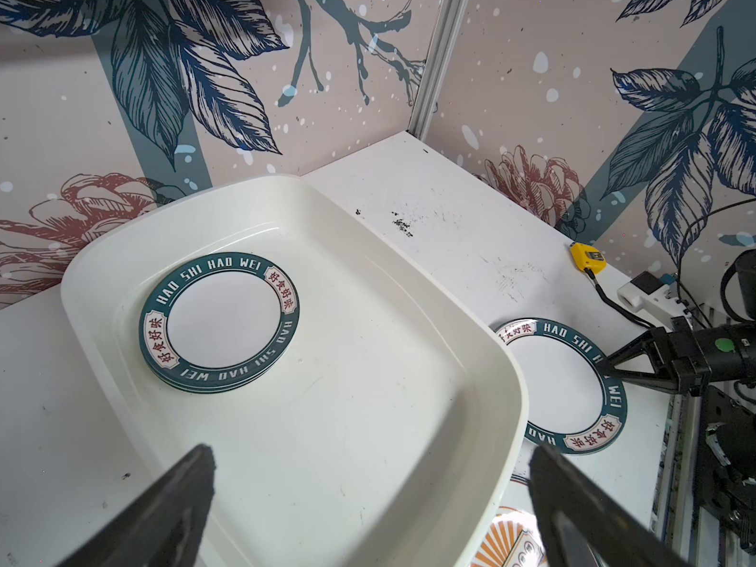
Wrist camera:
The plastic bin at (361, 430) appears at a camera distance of 0.368 meters.
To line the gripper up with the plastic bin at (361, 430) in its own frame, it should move 0.010 meters to the left and 0.228 meters down.
